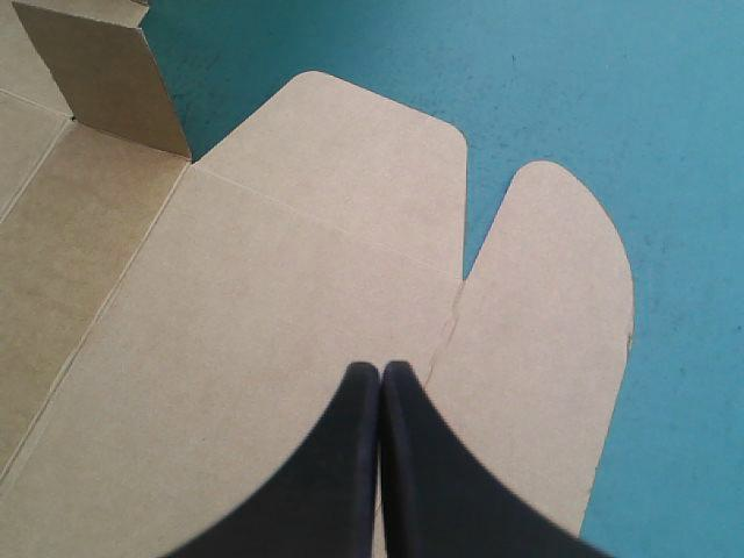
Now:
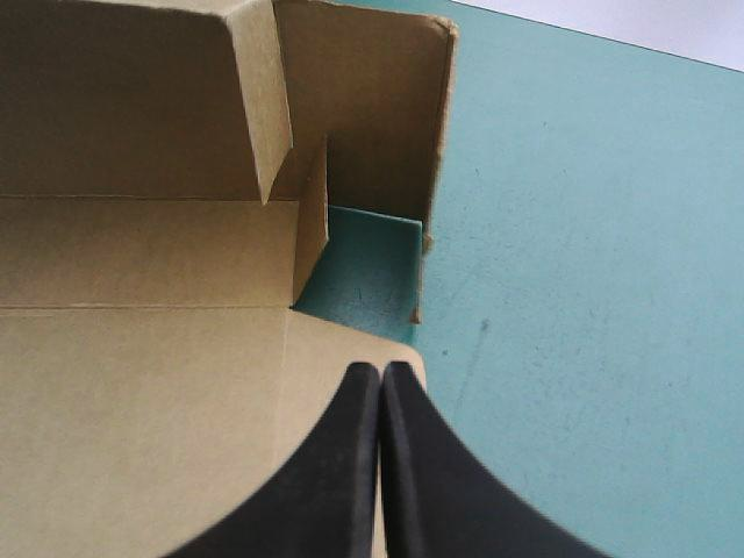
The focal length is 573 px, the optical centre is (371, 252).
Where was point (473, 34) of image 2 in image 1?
out of view
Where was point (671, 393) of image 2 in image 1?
[739, 339]
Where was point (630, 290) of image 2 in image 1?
[699, 210]
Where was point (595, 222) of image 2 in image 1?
[661, 123]
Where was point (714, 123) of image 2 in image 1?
out of view
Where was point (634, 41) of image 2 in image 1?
out of view
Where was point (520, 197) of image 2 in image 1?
[566, 91]
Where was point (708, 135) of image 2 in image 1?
out of view
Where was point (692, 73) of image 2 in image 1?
out of view
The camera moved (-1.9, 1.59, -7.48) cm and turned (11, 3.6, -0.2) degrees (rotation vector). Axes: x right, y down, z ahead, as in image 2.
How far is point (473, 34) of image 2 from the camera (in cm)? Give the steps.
Same point in image 1: out of view, so can't triangulate
Estimated depth ≈ 58.7 cm
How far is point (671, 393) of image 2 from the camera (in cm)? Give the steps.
Same point in image 1: (739, 339)
Lens distortion: small
Without the rotation = (739, 339) rotated by (-11, -3.6, 0.2) degrees = (706, 452)
Shift in y = 452 − 393 = 59 px
Pixels from centre = 452 − 252 = 200 px
Depth = (focal length × move down − pixels from centre × move ahead) ÷ shift = (573 × 1.59 − 200 × (-7.48)) ÷ 59 = (911.07 − (-1496)) ÷ 59 = 2407.07 ÷ 59 = 40.8 cm
